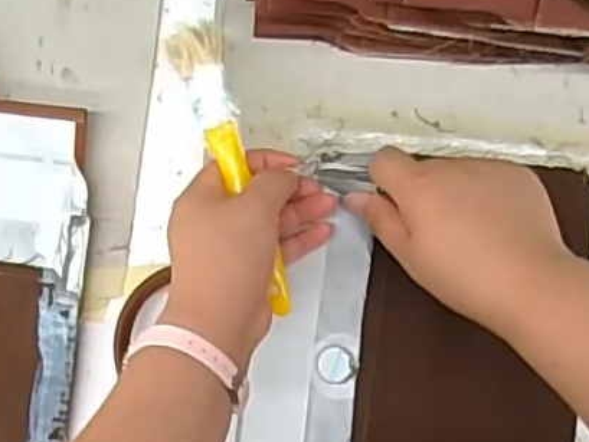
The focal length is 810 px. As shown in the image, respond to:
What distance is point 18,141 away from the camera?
18.97 inches

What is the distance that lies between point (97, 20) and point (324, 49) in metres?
0.141

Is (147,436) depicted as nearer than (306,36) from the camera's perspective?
Yes

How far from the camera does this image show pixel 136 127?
19.31 inches

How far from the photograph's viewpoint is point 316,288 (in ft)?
1.540

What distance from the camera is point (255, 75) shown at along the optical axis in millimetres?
480

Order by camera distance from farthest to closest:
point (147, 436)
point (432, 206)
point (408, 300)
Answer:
point (408, 300), point (432, 206), point (147, 436)

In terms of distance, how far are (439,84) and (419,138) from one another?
0.035 metres

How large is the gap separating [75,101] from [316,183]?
157mm

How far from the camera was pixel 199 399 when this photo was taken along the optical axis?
1.169 ft

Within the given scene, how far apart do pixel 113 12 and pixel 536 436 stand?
353 millimetres

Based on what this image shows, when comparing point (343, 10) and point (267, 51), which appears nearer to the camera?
point (343, 10)

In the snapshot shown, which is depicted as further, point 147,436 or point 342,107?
point 342,107

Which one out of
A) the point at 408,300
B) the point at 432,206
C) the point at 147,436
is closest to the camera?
the point at 147,436

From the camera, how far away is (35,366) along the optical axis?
0.482 metres

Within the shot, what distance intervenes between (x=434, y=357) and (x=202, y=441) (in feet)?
0.532

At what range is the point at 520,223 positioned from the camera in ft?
1.299

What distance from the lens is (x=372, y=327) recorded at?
1.526ft

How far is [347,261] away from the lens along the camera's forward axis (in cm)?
46.7

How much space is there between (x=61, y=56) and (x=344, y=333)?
0.794ft

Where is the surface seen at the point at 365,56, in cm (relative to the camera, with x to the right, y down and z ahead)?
(4.2, -9.7, 47.7)

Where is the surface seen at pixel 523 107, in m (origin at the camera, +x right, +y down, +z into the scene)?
(0.133, -0.066, 0.471)

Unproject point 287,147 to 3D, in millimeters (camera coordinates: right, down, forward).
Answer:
(-4, -44, 480)
